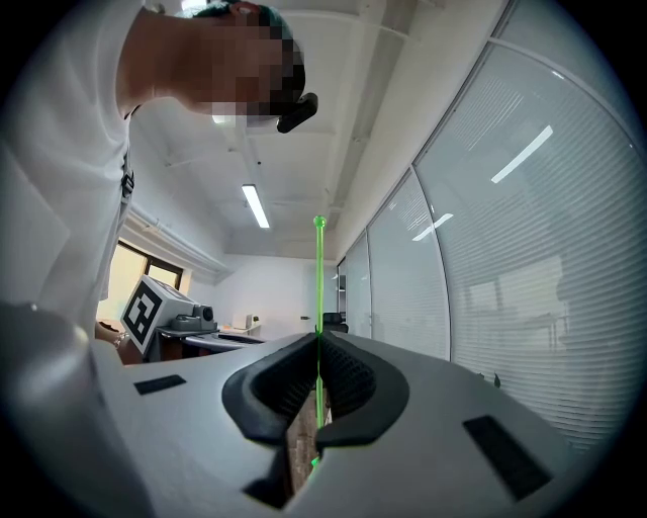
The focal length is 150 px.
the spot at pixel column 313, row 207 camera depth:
11.2 feet
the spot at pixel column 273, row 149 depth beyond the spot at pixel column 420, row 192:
3.3 feet
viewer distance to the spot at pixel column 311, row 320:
11.3 feet
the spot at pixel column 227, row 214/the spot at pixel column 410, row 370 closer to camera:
the spot at pixel column 410, row 370
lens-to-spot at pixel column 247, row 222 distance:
12.2 feet
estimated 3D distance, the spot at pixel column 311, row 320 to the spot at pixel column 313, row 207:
8.6 feet
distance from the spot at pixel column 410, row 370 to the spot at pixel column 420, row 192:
4.3 feet
